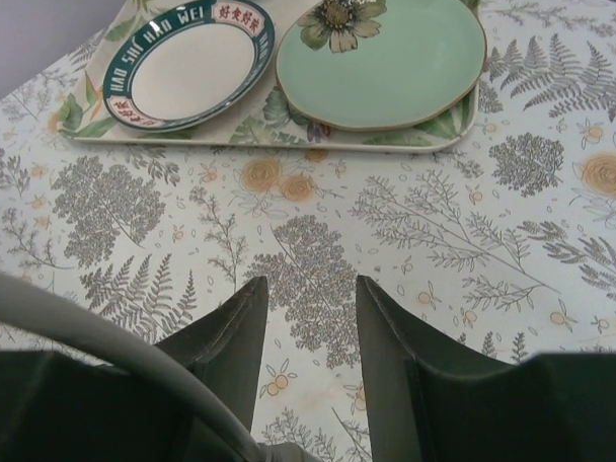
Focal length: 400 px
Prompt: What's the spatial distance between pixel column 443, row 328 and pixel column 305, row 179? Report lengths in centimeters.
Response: 17.3 cm

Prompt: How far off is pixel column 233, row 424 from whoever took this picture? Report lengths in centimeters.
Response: 8.5 cm

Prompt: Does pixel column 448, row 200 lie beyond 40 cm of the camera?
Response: nope

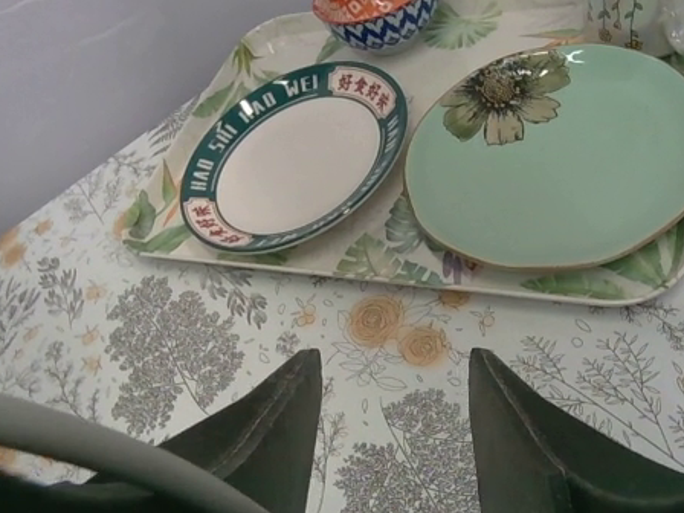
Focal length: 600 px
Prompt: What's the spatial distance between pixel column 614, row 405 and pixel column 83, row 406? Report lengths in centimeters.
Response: 37.0 cm

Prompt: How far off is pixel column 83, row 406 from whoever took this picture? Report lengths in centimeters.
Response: 45.5 cm

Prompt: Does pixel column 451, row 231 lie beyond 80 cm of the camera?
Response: nope

